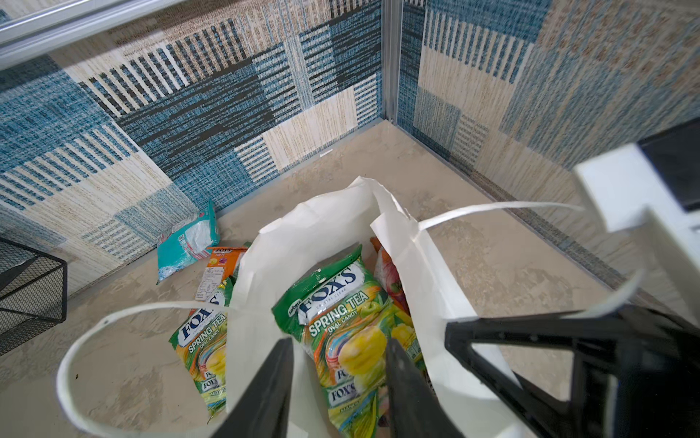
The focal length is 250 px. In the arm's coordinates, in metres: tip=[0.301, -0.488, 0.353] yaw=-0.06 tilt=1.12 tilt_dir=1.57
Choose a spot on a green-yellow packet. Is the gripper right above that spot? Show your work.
Green-yellow packet: at (333, 303)
Going straight down, the gripper lands at: (363, 387)
Offset right in the picture ≈ -0.027 m
Offset up in the picture ≈ 0.071 m
Picture right, in the arm's axes = (cos(yaw), sin(yaw)) = (cos(-0.06), sin(-0.06)) = (0.998, -0.060)
Picture up, in the arm's axes = (-sin(yaw), cos(yaw)) = (0.060, 0.998)
Move = offset right · picture right + offset up · picture up = -0.027 · (0.998, -0.060) + 0.071 · (0.060, 0.998) = (-0.023, 0.072) m
Target = tip + move = (0.301, -0.488) + (-0.023, 0.072) = (0.278, -0.416) m
Length of the move = √((-0.023)² + 0.072²) = 0.076 m
Lined up (within 0.02 m)? 0.076 ≥ 0.02, so no
